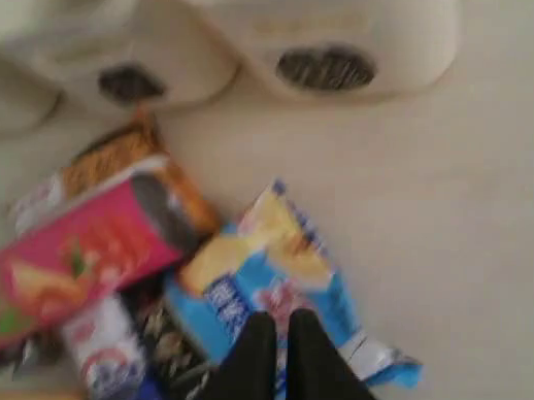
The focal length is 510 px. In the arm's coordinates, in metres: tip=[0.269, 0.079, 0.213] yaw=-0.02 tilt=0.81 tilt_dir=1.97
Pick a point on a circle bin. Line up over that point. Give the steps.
Circle bin: pixel (347, 27)
Going straight down, the gripper lands at: (412, 383)
Offset right in the picture ≈ -0.012 m
Offset up in the picture ≈ 0.197 m
Picture right, in the arm's axes = (cos(yaw), sin(yaw)) = (cos(-0.02), sin(-0.02)) = (1.000, -0.020)
Picture up, in the arm's axes = (-sin(yaw), cos(yaw)) = (0.020, 1.000)
Move = offset right × picture right + offset up × picture up = -0.012 × (1.000, -0.020) + 0.197 × (0.020, 1.000) = (-0.008, 0.197) m
Goal = tip + move = (0.269, 0.079) + (-0.008, 0.197) = (0.261, 0.276) m
Length of the move = √((-0.008)² + 0.197²) = 0.197 m
Lined up already (within 0.02 m)? 0.197 ≥ 0.02, so no
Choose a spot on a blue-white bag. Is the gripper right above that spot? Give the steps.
Blue-white bag: pixel (265, 259)
Going straight down, the gripper lands at: (412, 383)
Offset right in the picture ≈ -0.089 m
Offset up in the picture ≈ 0.077 m
Picture right, in the arm's axes = (cos(yaw), sin(yaw)) = (cos(-0.02), sin(-0.02)) = (1.000, -0.020)
Picture up, in the arm's axes = (-sin(yaw), cos(yaw)) = (0.020, 1.000)
Move = offset right × picture right + offset up × picture up = -0.089 × (1.000, -0.020) + 0.077 × (0.020, 1.000) = (-0.087, 0.079) m
Goal = tip + move = (0.269, 0.079) + (-0.087, 0.079) = (0.182, 0.158) m
Length of the move = √((-0.087)² + 0.079²) = 0.118 m
Lined up (within 0.02 m)? 0.118 ≥ 0.02, so no
